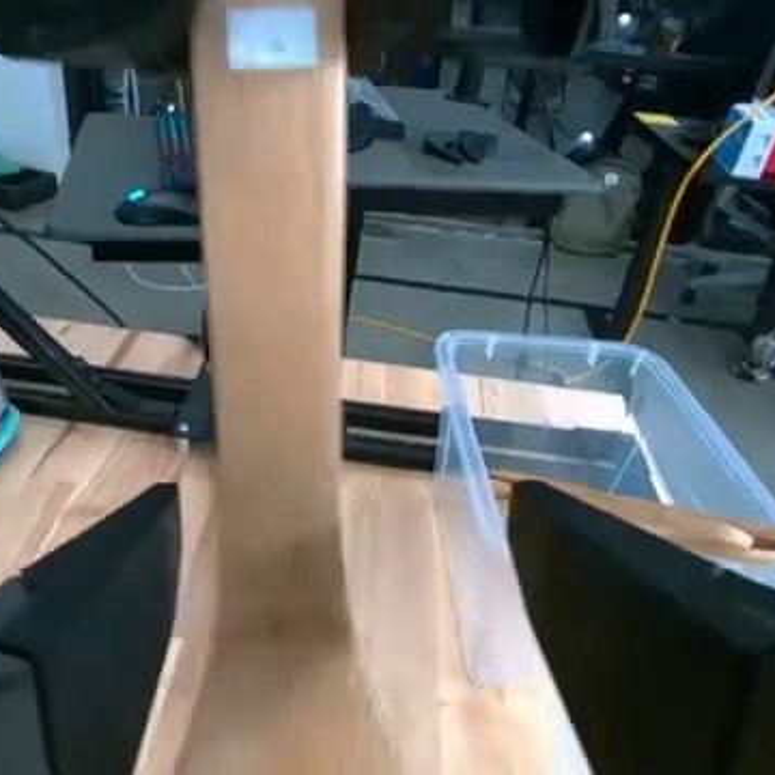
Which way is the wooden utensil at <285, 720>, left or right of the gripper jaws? left
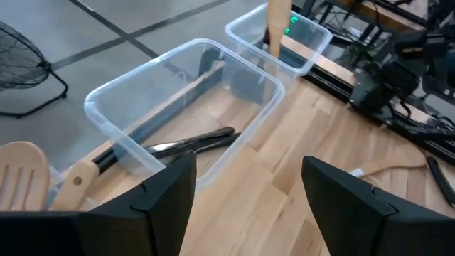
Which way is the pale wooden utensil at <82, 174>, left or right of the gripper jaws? left
